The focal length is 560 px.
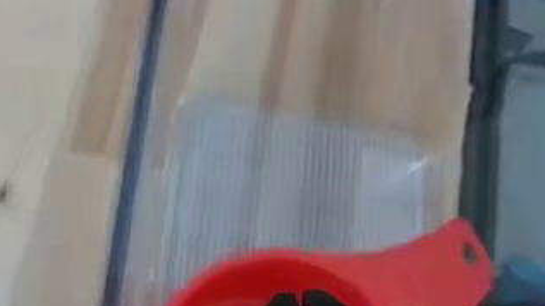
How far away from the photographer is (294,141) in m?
0.257

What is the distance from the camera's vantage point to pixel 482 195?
0.921 feet

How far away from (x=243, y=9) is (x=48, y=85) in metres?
0.097

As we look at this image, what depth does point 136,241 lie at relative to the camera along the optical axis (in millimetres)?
219

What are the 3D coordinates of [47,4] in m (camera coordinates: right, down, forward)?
(-0.097, -0.063, 0.243)

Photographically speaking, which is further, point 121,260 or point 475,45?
point 475,45

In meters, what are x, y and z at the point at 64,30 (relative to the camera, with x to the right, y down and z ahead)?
(-0.089, -0.052, 0.241)

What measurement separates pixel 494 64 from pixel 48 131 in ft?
0.756

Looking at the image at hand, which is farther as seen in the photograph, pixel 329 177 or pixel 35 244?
pixel 329 177

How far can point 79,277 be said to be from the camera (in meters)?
0.208

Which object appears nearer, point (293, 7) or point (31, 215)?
point (31, 215)

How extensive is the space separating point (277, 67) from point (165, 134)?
2.52 inches

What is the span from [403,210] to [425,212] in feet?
0.040

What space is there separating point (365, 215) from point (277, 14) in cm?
10.5

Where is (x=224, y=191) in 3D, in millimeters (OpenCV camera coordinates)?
(-21, 17, 238)

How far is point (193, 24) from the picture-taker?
0.857ft

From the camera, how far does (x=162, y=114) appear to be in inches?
9.51

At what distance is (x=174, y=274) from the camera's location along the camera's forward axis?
22.0 cm

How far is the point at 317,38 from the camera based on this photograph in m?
0.280

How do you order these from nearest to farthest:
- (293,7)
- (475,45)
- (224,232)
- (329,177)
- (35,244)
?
(35,244)
(224,232)
(329,177)
(293,7)
(475,45)

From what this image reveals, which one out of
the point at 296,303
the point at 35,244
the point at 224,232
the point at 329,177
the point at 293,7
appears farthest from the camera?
the point at 293,7

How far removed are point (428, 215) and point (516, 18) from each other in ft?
0.450

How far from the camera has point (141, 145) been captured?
9.21 inches
